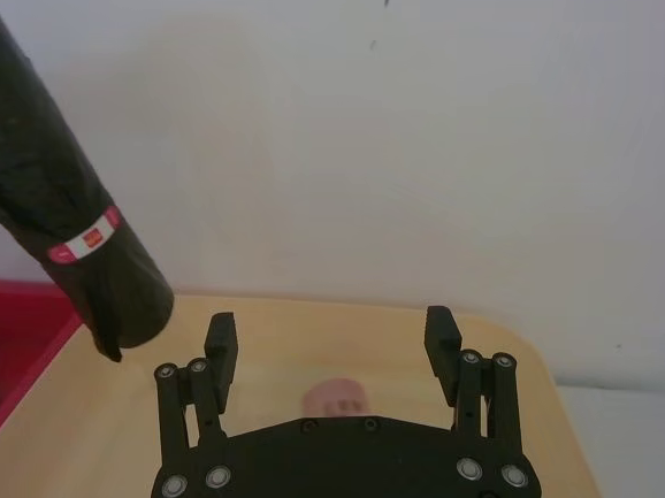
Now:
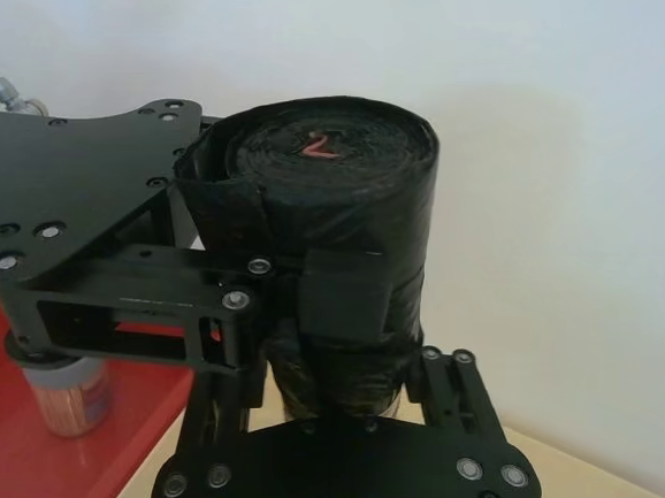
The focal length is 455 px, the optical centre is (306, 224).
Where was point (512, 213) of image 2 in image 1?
[249, 127]
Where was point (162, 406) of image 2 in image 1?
[31, 371]
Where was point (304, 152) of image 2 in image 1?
out of view
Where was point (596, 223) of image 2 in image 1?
[304, 117]
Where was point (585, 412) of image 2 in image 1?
[370, 268]
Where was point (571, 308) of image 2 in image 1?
[320, 188]
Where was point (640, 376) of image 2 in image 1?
[387, 225]
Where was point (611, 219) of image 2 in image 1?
[311, 110]
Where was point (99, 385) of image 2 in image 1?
out of view
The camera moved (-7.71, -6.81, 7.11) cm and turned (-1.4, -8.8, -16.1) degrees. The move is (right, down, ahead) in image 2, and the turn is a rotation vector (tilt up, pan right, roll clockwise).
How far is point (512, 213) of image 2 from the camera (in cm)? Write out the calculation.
Match in image 1: (249, 127)
Lens distortion: small
With the camera's turn undone = (249, 127) rotated by (1.4, 8.8, 16.1) degrees = (349, 113)
Parallax in x = 349 - 512 = -163 px
Pixels from centre = 349 - 306 = 43 px
Depth = (focal length * move right - pixels from centre * move ahead) / parallax = (455 * (-7.71) - 43 * 7.11) / (-163) = (-3508.05 - 305.73) / (-163) = -3813.78 / (-163) = 23.4 cm
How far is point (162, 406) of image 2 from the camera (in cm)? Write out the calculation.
Match in image 1: (31, 371)
Lens distortion: small
With the camera's turn undone = (31, 371) rotated by (1.4, 8.8, 16.1) degrees = (94, 282)
Parallax in y = 282 - 406 = -124 px
Pixels from centre = 282 - 224 = 58 px
Depth = (focal length * move down - pixels from centre * move ahead) / parallax = (455 * (-6.81) - 58 * 7.11) / (-124) = (-3098.55 - 412.38) / (-124) = -3510.93 / (-124) = 28.3 cm
